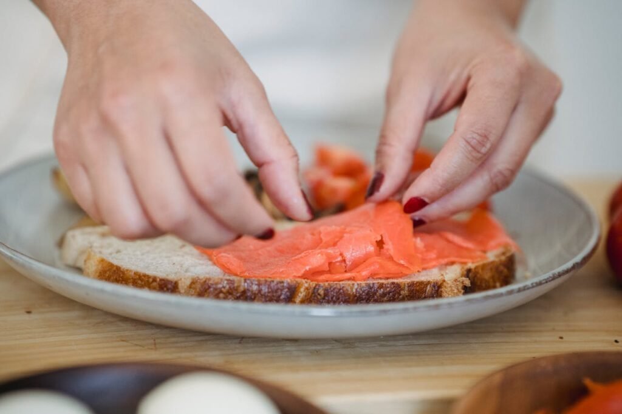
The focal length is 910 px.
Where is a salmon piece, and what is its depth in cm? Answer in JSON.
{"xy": [361, 246], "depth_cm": 33.2}
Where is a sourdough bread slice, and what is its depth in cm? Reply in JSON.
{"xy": [213, 282], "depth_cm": 31.9}
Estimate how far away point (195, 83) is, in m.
0.270
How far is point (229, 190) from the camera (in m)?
0.275
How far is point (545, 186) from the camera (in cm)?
44.5
